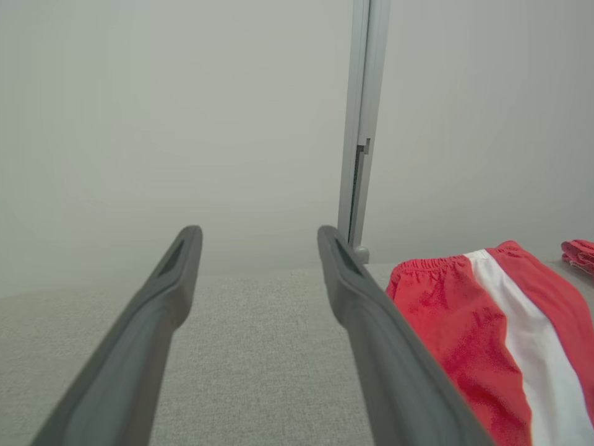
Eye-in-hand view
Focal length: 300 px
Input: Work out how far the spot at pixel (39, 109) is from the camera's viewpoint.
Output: 20.5 inches.
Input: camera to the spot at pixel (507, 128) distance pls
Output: 27.6 inches.
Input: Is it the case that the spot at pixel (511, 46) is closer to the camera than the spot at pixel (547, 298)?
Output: No.
